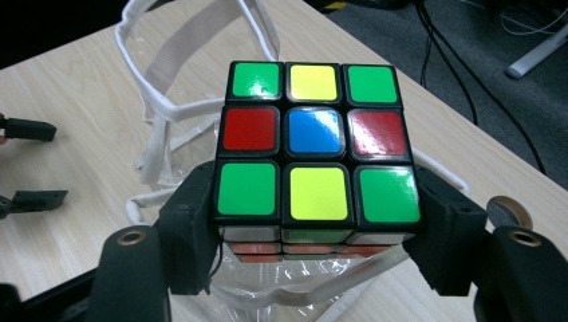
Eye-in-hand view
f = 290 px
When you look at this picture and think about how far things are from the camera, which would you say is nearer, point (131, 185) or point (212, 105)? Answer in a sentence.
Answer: Point (212, 105) is the nearer one.
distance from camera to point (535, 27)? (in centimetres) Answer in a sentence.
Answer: That's 147.8 cm.
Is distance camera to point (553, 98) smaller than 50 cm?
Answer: No.
